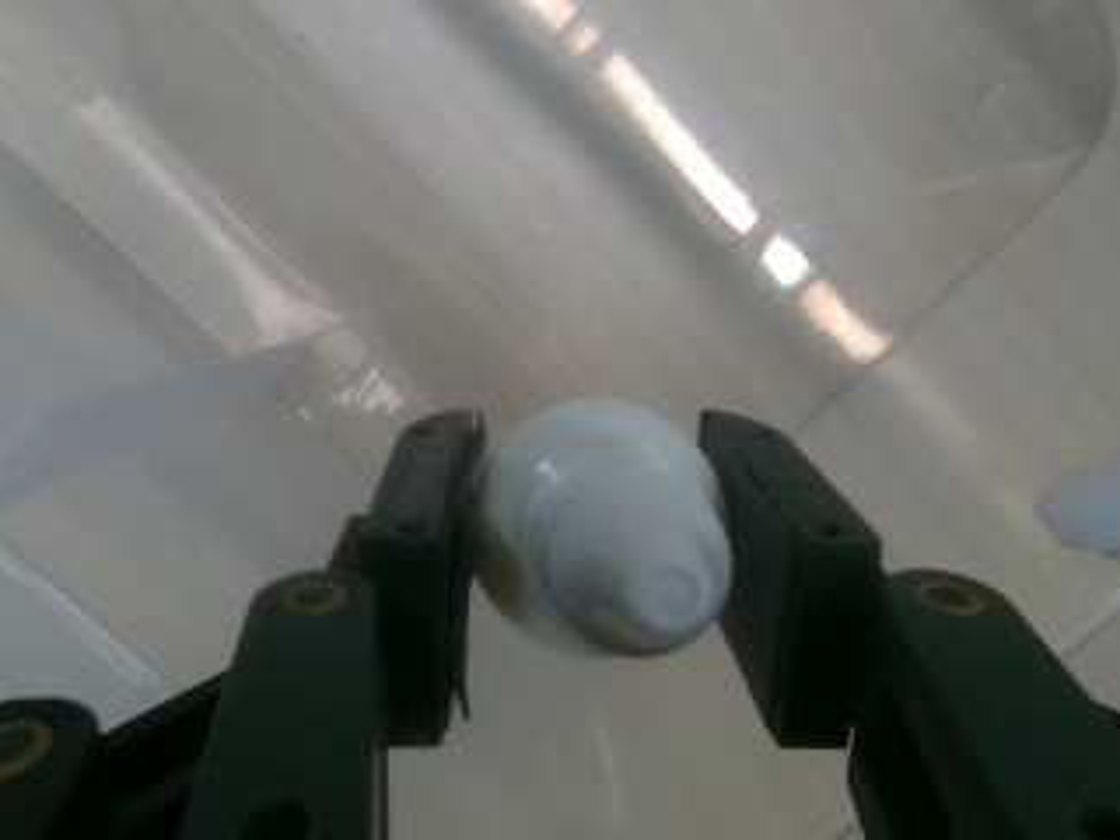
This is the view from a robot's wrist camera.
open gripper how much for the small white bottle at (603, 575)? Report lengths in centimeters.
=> 2.6
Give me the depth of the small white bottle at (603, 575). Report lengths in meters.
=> 0.074
